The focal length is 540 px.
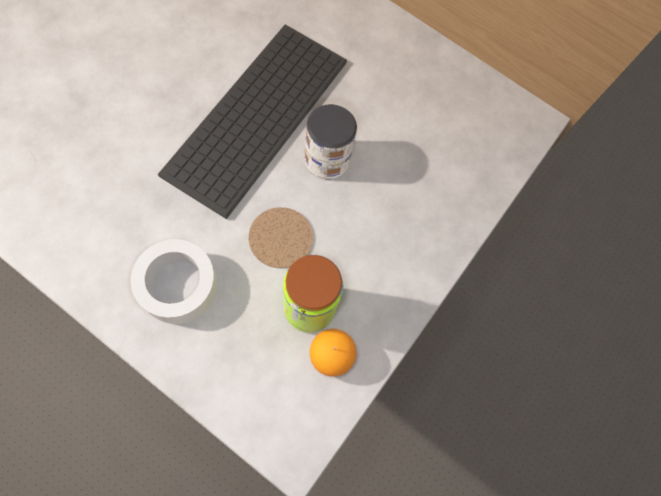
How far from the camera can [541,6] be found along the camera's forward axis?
0.828 metres

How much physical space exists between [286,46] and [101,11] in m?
0.333

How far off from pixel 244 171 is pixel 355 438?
107.9 cm

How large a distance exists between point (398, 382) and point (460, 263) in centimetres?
95.1

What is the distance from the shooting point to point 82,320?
78.6cm

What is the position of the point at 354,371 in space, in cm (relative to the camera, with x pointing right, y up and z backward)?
(3.4, -17.9, -79.1)

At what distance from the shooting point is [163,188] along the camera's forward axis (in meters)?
0.862

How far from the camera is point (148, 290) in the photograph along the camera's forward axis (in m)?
0.772

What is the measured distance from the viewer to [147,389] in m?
1.658

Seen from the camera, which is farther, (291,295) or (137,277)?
(137,277)

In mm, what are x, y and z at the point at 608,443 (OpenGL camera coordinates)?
(876, -616, -1706)

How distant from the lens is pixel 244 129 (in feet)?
2.922

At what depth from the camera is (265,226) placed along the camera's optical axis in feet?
2.788

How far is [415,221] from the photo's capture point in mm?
875

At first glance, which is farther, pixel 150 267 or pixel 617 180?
pixel 617 180

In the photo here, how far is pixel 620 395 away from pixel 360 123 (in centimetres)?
139.9

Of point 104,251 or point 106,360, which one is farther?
point 106,360

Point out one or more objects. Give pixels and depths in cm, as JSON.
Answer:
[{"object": "keyboard", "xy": [252, 121], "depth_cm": 89.7}, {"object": "can", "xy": [330, 141], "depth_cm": 78.6}, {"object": "coaster", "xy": [280, 237], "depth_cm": 84.5}]
